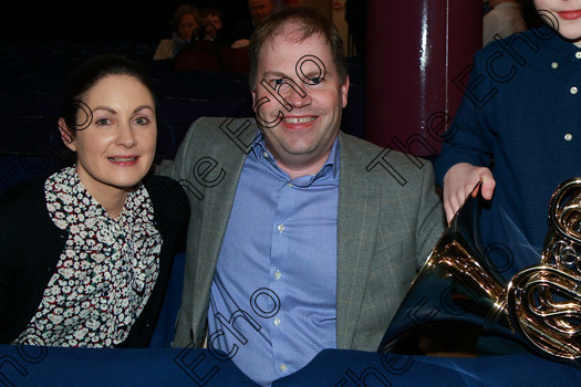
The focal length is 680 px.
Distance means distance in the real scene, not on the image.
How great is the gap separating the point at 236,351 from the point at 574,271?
80 centimetres

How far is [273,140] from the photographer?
5.51 ft

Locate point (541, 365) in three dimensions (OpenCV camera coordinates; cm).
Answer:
(44, 30, 119)

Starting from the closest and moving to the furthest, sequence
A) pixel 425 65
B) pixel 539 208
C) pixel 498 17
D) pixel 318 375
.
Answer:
pixel 318 375 → pixel 539 208 → pixel 425 65 → pixel 498 17

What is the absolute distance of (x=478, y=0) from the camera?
108 inches

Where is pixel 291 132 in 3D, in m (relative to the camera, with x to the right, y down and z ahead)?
(0.00, -0.15, 1.65)

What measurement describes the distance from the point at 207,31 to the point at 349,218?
4.87 metres

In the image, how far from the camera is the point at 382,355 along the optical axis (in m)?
1.23

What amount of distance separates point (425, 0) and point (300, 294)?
1518 millimetres

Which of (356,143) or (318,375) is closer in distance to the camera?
(318,375)

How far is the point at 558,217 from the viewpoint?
127 cm

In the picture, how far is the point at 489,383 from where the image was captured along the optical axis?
45.9 inches

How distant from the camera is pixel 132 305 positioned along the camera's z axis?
176 centimetres

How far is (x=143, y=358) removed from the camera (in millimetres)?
1236

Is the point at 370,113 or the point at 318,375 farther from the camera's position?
the point at 370,113

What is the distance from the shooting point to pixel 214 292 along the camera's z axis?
1.75 m

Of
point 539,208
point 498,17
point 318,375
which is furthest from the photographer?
point 498,17

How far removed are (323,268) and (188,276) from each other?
346mm

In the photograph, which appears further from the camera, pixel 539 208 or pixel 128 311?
pixel 128 311

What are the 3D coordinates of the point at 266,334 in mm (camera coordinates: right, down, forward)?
(-56, 333, 1650)

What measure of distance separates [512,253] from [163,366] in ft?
2.56

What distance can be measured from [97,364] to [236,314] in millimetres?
495

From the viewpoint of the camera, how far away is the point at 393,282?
1.65 meters
